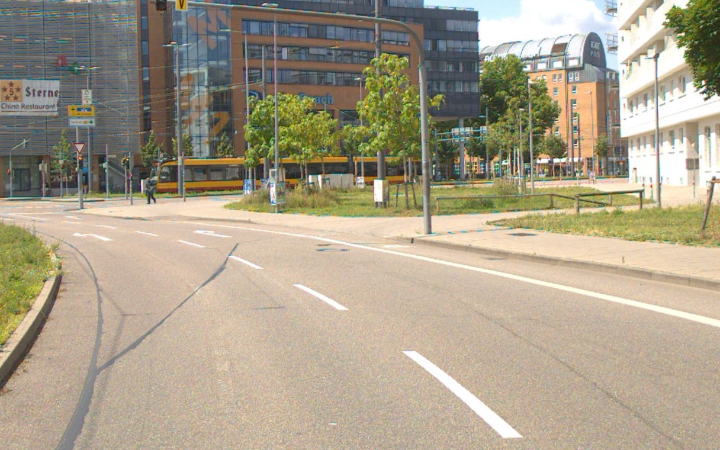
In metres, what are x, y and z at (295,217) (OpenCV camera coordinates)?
(-2.71, -0.32, 39.93)

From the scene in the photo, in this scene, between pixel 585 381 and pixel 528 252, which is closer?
pixel 585 381

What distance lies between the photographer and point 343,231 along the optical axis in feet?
97.2

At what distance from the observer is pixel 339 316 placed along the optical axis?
438 inches

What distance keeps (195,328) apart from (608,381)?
467 centimetres

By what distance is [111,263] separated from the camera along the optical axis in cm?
1911

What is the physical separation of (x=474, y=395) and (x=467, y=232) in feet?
59.3

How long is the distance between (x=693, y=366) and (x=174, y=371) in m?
4.28

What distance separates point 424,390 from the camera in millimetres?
7154

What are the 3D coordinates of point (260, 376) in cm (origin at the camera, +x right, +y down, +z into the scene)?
(-80, 116, 776)

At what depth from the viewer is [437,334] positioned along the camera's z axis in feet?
32.4

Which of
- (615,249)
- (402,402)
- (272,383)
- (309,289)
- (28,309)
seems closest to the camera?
(402,402)

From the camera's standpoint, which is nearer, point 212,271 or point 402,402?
point 402,402

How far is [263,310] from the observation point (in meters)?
11.8

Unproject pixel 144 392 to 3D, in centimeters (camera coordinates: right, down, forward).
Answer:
(-163, 121, 723)

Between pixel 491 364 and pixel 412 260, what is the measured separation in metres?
11.0

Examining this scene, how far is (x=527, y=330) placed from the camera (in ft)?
32.9

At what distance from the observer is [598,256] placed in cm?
1774

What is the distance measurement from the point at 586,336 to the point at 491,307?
7.65 feet

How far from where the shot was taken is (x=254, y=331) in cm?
1014

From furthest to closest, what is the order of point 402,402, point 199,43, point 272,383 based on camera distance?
point 199,43, point 272,383, point 402,402

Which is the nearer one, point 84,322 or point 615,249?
point 84,322

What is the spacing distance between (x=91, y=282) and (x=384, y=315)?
6.19m
